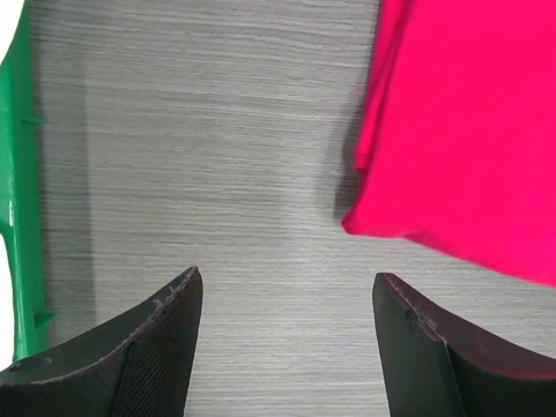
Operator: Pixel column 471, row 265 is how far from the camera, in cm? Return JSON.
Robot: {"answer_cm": 33.2}
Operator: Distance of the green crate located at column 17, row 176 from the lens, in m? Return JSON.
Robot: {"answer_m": 0.247}
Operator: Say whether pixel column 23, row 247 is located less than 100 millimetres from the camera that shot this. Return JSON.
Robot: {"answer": false}
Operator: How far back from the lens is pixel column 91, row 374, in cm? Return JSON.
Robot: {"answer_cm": 7.0}
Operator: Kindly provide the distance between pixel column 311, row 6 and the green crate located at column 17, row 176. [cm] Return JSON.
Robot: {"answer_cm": 20.9}
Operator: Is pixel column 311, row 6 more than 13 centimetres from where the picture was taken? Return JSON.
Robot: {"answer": true}
